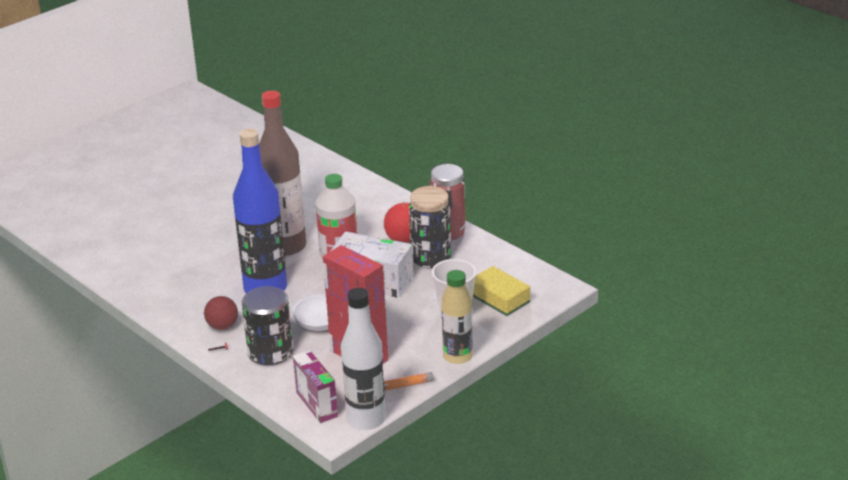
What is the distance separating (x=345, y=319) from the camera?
7.686 ft

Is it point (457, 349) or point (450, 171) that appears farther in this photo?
point (450, 171)

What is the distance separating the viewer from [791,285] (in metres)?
4.035

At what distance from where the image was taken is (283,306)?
2337mm

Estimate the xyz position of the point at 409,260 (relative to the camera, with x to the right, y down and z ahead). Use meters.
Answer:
(-0.025, 0.035, 2.542)

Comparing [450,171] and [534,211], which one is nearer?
[450,171]

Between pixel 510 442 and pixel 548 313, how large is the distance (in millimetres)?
1116

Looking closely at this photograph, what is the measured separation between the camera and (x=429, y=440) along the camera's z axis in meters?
3.552

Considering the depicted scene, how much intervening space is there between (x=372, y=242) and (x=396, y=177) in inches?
80.03

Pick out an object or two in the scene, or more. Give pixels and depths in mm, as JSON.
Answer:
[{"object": "bottle", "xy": [457, 319], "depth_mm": 2326}]

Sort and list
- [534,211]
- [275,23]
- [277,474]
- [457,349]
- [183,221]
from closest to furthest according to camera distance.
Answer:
[457,349] < [183,221] < [277,474] < [534,211] < [275,23]

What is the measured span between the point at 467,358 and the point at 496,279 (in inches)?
7.34

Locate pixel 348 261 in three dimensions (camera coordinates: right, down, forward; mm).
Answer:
(-116, 33, 2294)

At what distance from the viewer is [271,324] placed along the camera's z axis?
2.336 metres

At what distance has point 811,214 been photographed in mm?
4326

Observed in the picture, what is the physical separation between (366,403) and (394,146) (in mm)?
2569

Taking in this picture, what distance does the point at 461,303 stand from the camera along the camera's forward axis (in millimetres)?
2314

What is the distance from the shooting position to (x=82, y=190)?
285.6 cm
